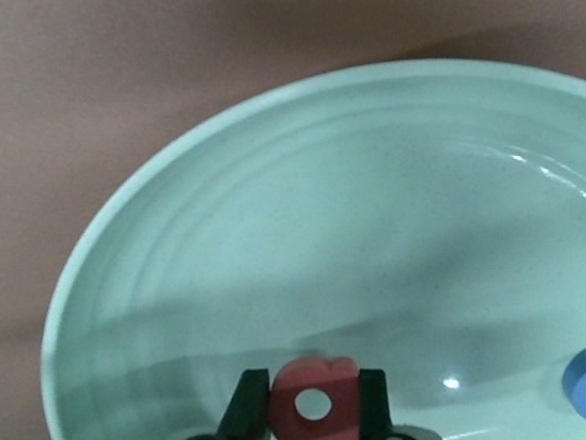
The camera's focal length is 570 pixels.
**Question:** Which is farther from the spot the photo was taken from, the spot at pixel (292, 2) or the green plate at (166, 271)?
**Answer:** green plate at (166, 271)

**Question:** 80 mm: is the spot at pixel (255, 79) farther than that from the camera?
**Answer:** yep

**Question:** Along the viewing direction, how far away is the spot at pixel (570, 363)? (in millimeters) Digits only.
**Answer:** 158

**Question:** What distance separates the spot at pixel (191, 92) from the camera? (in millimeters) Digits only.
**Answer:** 138

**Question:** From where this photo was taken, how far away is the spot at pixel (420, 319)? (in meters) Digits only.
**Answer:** 0.156

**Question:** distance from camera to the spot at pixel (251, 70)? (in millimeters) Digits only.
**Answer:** 135

